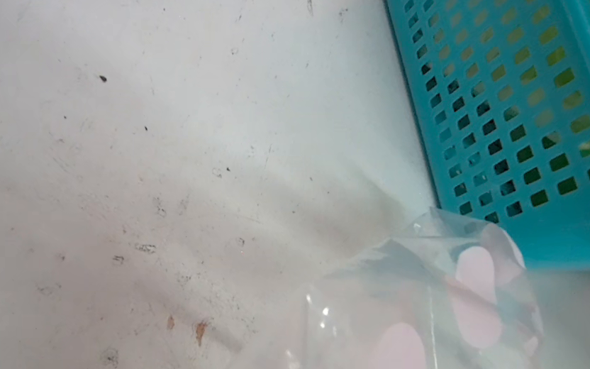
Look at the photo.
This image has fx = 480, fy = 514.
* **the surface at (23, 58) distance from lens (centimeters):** 16.0
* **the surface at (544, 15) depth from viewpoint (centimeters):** 24.3
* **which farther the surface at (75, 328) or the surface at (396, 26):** surface at (396, 26)
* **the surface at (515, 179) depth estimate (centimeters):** 25.4
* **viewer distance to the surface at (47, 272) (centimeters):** 13.8
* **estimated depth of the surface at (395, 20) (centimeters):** 33.8
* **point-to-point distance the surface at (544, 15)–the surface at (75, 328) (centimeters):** 23.6
